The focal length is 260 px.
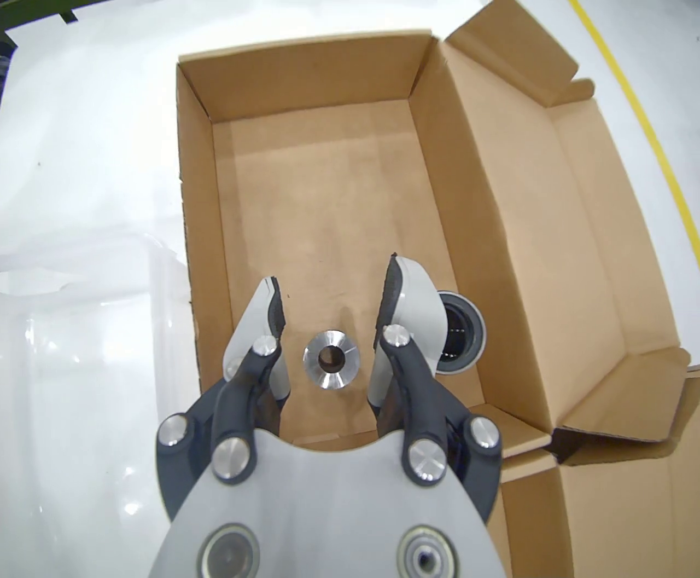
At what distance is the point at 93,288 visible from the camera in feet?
0.66

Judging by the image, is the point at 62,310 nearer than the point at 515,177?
No

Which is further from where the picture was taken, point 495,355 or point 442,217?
point 442,217

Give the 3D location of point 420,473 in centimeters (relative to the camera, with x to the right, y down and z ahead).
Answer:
(1.7, 4.1, 5.3)

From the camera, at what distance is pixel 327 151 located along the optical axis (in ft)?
0.83

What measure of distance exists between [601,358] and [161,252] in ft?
1.12

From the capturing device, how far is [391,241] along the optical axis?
239 mm

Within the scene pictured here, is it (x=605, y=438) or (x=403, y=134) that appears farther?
(x=403, y=134)

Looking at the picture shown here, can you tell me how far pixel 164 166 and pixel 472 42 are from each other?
0.988ft

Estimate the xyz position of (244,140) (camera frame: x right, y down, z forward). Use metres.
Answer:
(-0.091, -0.134, 0.251)

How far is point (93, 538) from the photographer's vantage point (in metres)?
0.19

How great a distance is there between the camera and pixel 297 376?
21.8 centimetres

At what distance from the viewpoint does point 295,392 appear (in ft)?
0.71

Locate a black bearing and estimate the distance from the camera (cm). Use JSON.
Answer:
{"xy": [464, 336], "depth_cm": 16.3}

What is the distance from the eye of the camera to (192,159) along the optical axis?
0.649 feet

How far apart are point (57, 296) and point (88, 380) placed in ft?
0.25

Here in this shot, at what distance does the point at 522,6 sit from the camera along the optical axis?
7.21 inches

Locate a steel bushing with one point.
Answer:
(331,360)

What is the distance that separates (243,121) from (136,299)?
0.19m
